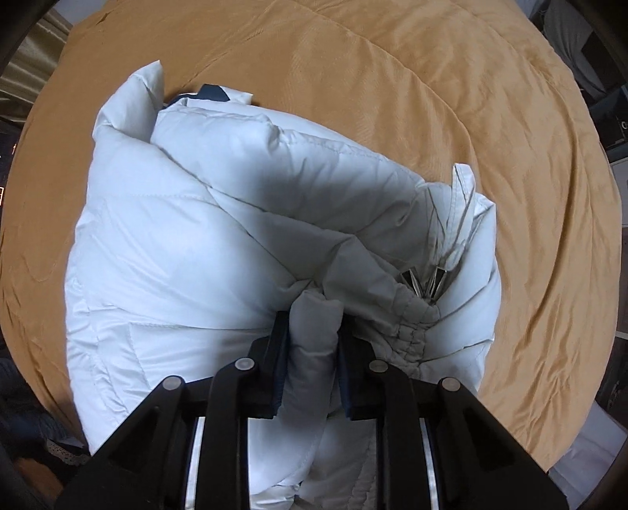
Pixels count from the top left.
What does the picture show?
A black two-fingered gripper is pinching a bundled white puffy jacket that lies on a tan-orange cloth surface.

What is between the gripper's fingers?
Part of a white padded jacket

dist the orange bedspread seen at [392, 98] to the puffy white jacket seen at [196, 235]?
18.6 cm

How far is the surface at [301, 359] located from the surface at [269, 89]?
20.2 cm

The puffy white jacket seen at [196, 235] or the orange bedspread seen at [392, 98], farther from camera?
the orange bedspread

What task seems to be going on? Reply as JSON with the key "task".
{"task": "folding or picking up a white puffy jacket"}

